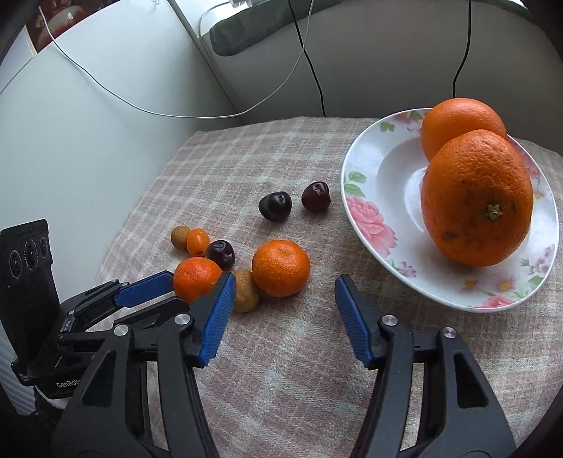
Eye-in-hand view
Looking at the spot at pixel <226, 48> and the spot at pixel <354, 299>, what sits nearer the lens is the spot at pixel <354, 299>.
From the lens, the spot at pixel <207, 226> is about 22 centimetres away.
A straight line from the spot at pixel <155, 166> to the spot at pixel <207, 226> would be 25 centimetres long.
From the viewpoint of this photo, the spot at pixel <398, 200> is 14 centimetres away.
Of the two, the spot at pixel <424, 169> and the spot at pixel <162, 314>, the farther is the spot at pixel <424, 169>.
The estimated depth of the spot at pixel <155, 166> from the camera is 36 centimetres.
